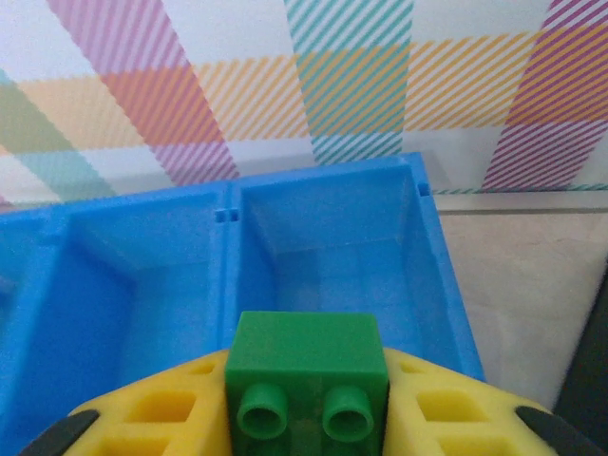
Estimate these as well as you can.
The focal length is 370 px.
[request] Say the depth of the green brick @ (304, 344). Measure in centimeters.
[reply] Approximately 7.7 centimeters.
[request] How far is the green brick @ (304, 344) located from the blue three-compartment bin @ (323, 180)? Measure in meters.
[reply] Approximately 0.229 meters.
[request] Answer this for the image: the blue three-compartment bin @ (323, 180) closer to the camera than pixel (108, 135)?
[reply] Yes.
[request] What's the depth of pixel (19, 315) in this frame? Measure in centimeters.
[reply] Approximately 27.4 centimeters.
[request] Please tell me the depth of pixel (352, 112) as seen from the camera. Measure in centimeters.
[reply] Approximately 33.5 centimeters.
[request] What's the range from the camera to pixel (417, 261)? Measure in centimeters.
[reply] Approximately 29.8 centimeters.
